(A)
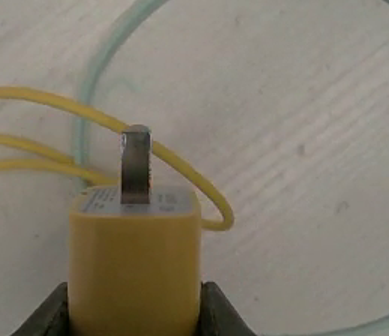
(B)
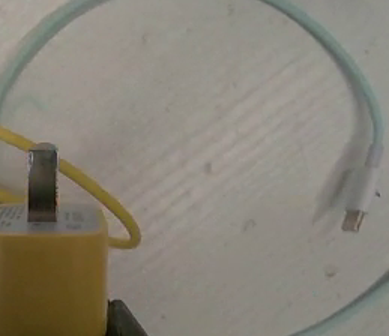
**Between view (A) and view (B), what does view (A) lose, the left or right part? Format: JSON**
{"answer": "right"}

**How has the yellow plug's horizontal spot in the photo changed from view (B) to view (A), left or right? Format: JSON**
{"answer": "right"}

